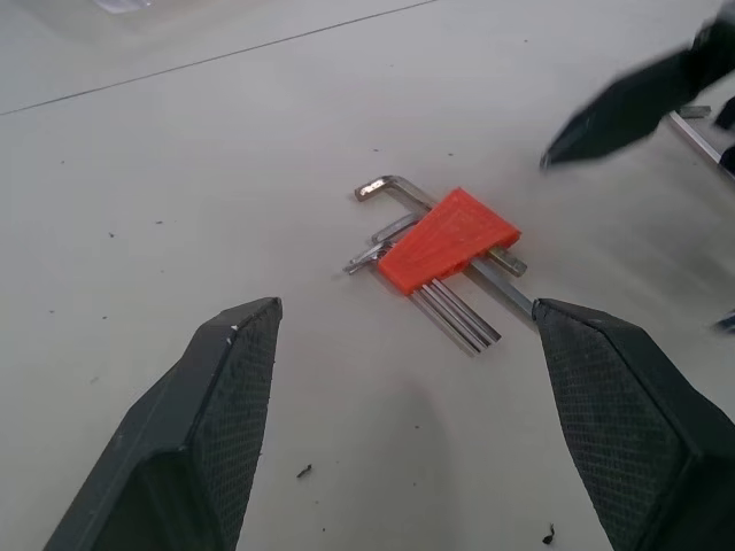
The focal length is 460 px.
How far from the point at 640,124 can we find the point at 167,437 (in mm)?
174

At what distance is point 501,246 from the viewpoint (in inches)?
6.63

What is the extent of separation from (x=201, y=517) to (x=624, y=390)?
0.06m

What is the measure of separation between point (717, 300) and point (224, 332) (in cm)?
17.5

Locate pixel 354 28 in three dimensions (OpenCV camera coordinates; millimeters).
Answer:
(-9, -155, 279)

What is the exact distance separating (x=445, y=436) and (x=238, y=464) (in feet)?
0.22

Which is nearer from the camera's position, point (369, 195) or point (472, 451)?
point (472, 451)

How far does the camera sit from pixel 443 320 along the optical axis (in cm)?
15.1

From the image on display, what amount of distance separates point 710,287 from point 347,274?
0.14m

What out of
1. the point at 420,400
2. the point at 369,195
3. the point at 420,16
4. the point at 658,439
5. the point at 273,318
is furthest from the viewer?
the point at 420,16

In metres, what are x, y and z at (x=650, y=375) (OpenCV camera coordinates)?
(0.041, 0.015, 0.066)

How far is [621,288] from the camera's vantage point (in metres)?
0.16

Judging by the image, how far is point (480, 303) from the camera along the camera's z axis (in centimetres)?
15.8

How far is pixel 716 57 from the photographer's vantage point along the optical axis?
0.14 m

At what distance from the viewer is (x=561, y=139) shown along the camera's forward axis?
0.17m

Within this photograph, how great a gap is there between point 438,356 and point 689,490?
0.09 metres

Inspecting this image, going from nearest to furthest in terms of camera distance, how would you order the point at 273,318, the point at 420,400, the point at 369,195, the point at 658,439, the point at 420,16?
the point at 658,439 < the point at 273,318 < the point at 420,400 < the point at 369,195 < the point at 420,16

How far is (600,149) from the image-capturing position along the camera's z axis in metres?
0.16

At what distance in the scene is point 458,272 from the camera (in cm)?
16.6

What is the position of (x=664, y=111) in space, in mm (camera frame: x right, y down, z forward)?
(103, -58, 156)

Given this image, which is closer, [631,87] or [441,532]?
[441,532]

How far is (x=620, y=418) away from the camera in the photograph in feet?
0.23

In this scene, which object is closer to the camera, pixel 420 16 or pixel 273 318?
pixel 273 318
